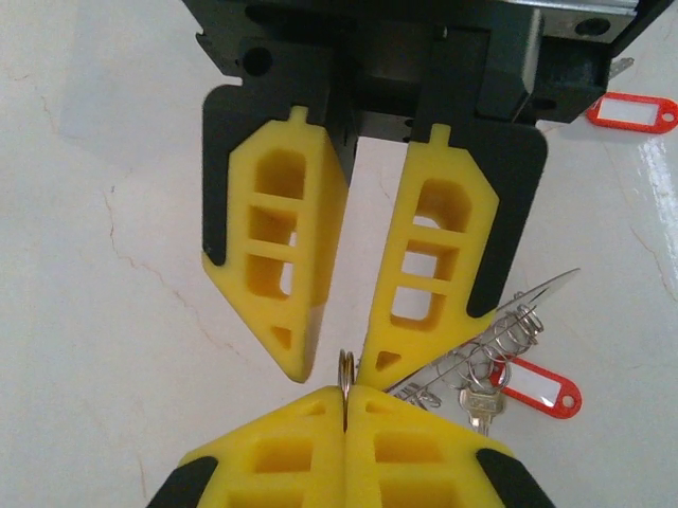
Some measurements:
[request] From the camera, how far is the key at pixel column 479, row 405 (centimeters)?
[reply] That's 23.7 cm.
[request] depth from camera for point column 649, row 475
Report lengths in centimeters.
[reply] Roughly 20.5 cm from the viewpoint.
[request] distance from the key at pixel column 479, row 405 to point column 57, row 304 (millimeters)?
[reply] Looks like 355 mm.
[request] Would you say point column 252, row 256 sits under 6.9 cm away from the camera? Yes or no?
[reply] no
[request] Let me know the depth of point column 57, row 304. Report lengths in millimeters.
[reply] 364 mm.
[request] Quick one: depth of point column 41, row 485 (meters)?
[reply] The camera is 0.325 m from point column 41, row 485.
